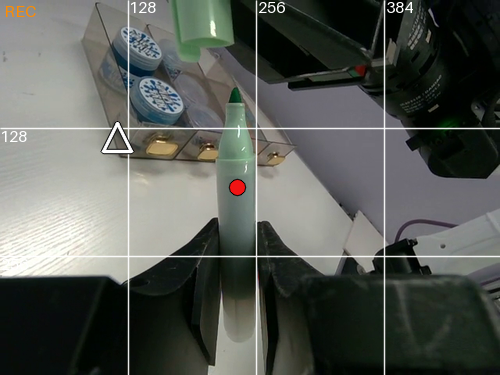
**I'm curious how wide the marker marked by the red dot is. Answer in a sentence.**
To grasp the marker marked by the red dot, the gripper must open about 0.014 m.

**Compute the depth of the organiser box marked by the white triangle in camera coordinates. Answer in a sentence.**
Relative to the camera, the organiser box marked by the white triangle sits at a depth of 0.370 m.

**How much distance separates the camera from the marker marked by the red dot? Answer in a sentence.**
Seen from the camera, the marker marked by the red dot lies at a depth of 0.112 m.

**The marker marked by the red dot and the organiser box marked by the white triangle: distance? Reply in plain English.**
Straight-line distance, the marker marked by the red dot to the organiser box marked by the white triangle: 0.310 m.

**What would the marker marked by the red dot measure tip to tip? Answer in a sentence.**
Taking its longest dimension, the marker marked by the red dot measures about 0.099 m.

